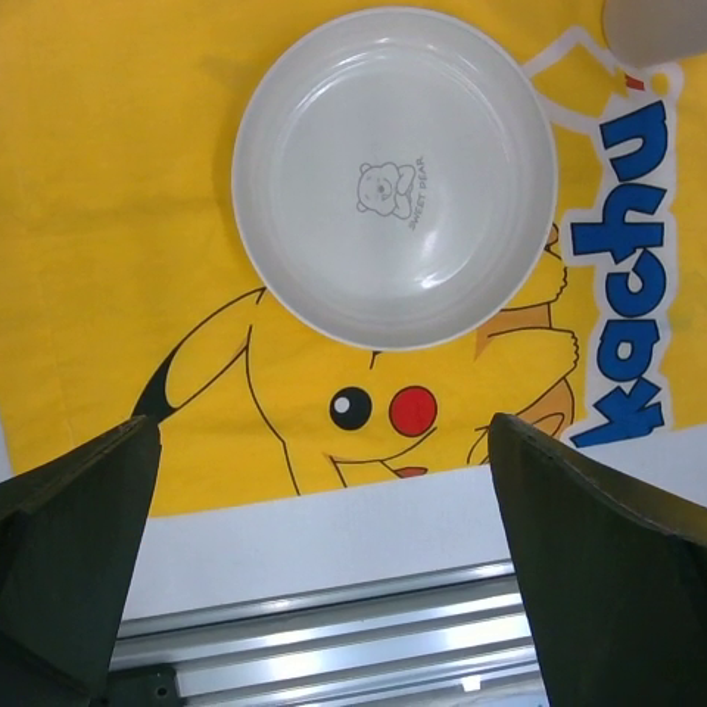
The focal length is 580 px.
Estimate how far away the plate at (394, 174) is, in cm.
35.6
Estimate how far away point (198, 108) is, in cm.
34.5
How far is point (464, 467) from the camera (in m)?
0.411
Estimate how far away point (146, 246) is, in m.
0.356
